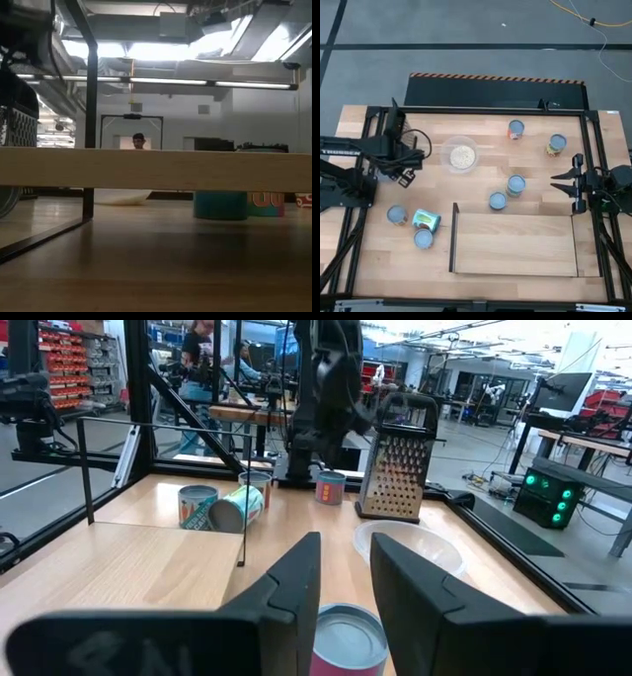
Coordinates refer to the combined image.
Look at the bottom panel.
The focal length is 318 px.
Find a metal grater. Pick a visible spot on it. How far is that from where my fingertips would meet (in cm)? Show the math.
Where the fingertips would meet: at (345, 550), depth ≈ 10.9 cm
Metal grater: at (395, 458), depth ≈ 61.9 cm
Ahead = object depth - fingertip depth = 61.9 - 10.9 = 51.0 cm
Right of the fingertips ≈ 14.7 cm
Down from the fingertips ≈ -9.1 cm
Distance = √(ahead² + right² + down²) = √(51.0² + 14.7² + (-9.1)²) = 53.9 cm
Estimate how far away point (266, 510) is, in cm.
63.0
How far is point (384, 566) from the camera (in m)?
0.09
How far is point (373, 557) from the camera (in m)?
0.10
